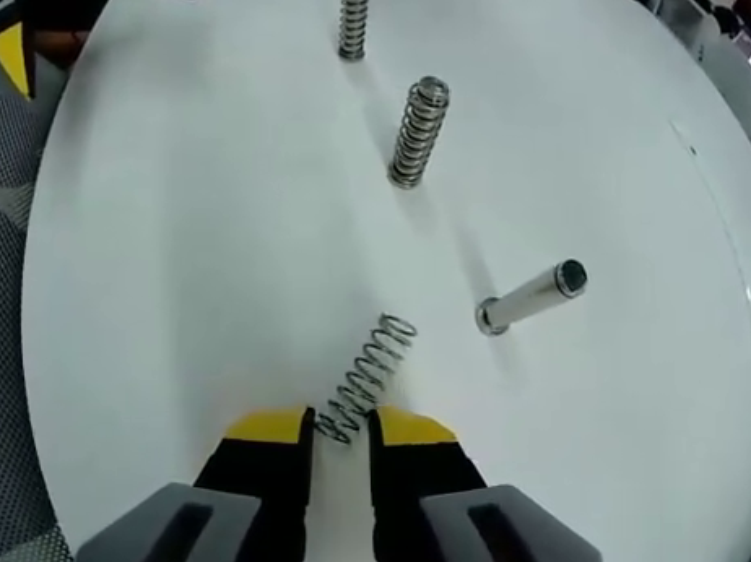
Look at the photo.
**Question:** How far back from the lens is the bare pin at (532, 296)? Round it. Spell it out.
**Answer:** four inches

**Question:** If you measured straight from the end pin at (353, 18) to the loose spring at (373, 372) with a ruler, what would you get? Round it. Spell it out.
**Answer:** seven inches

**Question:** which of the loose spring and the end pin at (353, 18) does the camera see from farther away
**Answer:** the end pin

